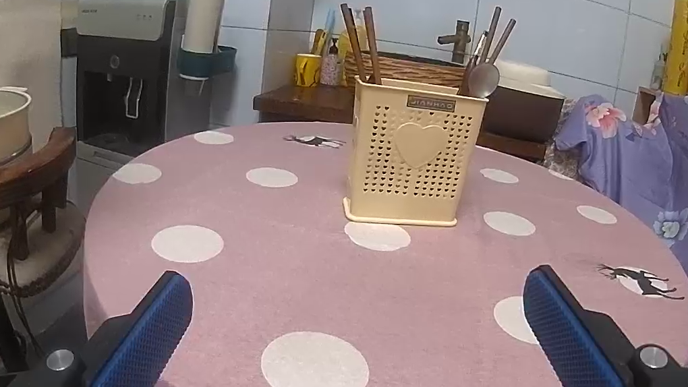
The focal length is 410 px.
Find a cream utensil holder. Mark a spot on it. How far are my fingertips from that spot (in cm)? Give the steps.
Where the fingertips would meet: pixel (357, 261), depth ≈ 13.1 cm
Cream utensil holder: pixel (415, 131), depth ≈ 43.3 cm
Ahead = object depth − fingertip depth = 43.3 − 13.1 = 30.2 cm
Right of the fingertips ≈ 6.1 cm
Down from the fingertips ≈ -5.8 cm
Distance = √(ahead² + right² + down²) = √(30.2² + 6.1² + (-5.8)²) = 31.4 cm
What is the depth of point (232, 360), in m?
0.236
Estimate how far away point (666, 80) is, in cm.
112.2
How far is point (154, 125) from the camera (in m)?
0.947
